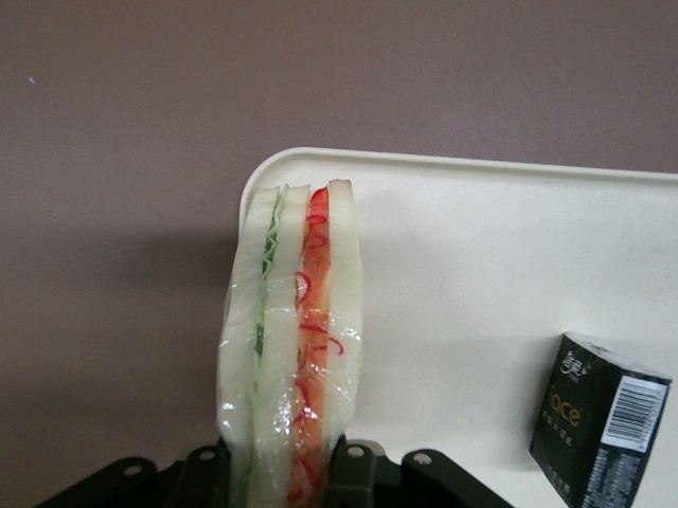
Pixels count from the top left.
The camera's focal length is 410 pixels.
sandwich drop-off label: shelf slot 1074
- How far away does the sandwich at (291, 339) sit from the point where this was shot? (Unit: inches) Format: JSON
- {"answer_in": 4.9}
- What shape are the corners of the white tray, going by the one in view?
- rounded
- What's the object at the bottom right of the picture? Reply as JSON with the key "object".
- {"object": "small black box with a barcode label"}
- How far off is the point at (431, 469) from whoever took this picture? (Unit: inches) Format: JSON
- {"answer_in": 4.2}
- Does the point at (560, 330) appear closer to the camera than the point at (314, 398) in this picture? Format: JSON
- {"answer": false}
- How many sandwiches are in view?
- There is one sandwich.
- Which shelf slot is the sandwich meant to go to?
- shelf slot 1074
